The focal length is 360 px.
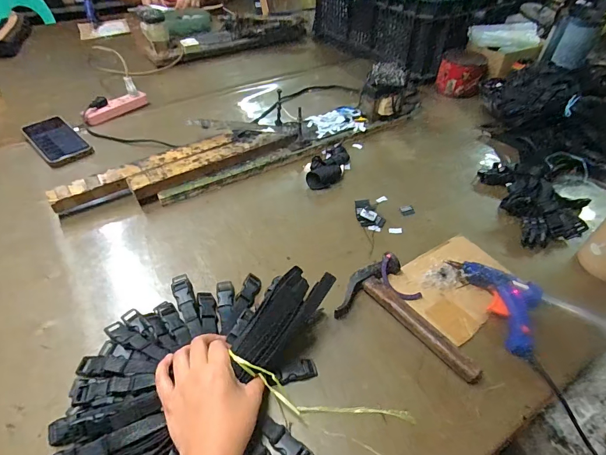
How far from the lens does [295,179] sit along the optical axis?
67.0cm

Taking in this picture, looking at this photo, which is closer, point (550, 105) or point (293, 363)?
point (293, 363)

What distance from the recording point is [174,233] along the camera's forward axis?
0.573 m

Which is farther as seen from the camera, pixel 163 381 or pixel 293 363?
pixel 293 363

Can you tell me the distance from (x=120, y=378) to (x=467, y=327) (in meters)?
0.422

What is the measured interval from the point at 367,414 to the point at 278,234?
293 millimetres

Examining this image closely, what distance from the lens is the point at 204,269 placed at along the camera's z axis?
523 millimetres

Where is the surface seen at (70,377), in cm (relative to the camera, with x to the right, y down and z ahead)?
(-26.5, 17.0, 40.8)

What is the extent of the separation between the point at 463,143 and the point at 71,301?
761 millimetres

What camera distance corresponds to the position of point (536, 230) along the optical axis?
1.859 ft

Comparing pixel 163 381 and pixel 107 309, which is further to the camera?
pixel 107 309

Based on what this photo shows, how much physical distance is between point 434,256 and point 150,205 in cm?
47.3

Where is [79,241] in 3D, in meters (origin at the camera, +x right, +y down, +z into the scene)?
(-0.343, 0.022, 0.549)

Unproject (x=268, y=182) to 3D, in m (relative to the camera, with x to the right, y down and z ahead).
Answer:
(-0.064, -0.083, 0.661)

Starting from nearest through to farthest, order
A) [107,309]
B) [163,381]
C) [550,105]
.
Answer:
[163,381], [107,309], [550,105]

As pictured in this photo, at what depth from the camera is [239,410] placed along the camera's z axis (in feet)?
1.121

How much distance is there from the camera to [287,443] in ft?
1.196

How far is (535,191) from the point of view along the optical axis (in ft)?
1.958

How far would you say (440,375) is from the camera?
418 millimetres

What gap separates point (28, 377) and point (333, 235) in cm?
43.1

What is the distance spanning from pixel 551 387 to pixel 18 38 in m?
1.625

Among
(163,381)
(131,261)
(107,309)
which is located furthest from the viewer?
(131,261)

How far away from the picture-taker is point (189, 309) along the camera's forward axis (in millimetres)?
451
